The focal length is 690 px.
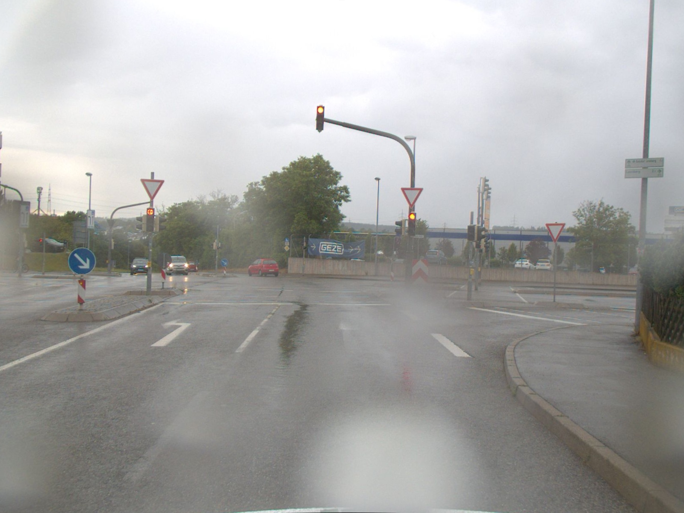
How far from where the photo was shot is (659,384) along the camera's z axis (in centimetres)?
809

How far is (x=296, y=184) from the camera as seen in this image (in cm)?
6747

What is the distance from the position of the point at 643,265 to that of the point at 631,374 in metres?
3.13

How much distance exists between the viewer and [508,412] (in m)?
6.93

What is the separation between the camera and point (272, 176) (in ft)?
260

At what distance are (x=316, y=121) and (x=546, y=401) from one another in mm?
19102

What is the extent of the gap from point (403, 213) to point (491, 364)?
1560 cm

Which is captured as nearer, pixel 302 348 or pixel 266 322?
pixel 302 348

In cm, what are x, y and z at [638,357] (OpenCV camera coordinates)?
(447, 145, 1044)

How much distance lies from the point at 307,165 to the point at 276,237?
9762 millimetres

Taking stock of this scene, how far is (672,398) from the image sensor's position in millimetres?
7141

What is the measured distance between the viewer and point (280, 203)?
76.8 m

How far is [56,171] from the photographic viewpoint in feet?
50.6

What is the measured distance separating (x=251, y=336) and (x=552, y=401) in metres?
7.16

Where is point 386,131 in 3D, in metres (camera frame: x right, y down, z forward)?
(1.63, -4.39, 25.36)

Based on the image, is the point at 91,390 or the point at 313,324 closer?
the point at 91,390

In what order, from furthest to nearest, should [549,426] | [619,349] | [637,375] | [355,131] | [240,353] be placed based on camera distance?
[355,131] > [619,349] > [240,353] > [637,375] > [549,426]

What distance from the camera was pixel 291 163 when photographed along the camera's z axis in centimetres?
6824

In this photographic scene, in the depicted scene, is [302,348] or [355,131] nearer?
[302,348]

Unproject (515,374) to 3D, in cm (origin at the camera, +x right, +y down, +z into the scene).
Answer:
(217, 141, 866)

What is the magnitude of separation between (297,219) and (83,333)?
54064mm

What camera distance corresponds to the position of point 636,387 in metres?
7.77

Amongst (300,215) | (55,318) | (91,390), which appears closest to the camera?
(91,390)
